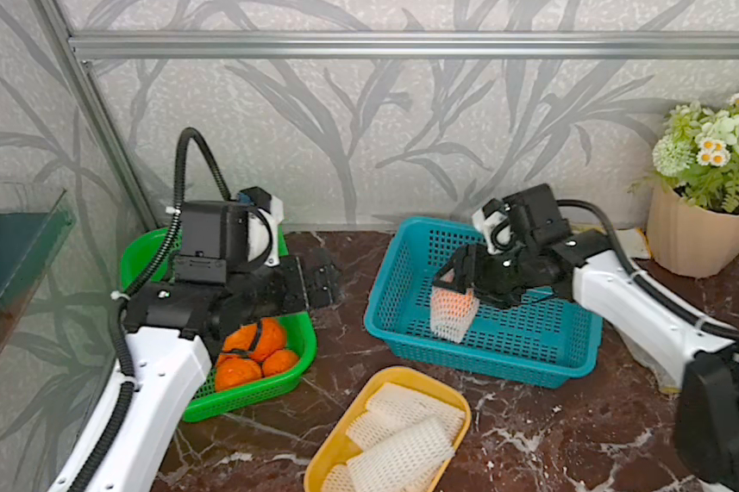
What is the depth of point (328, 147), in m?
1.133
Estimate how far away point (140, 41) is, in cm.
96.2
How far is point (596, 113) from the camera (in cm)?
108.6
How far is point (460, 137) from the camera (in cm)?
111.8
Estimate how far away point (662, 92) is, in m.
1.055
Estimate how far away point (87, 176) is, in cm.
104.8
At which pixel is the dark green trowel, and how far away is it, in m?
(18, 252), 0.699 m
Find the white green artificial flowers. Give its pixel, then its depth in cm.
(720, 156), 88.4 cm
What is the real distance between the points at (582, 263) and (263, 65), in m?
0.619
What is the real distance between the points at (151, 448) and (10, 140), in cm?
62.2
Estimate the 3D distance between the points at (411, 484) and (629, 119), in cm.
70.9
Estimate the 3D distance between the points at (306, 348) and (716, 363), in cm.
58.3
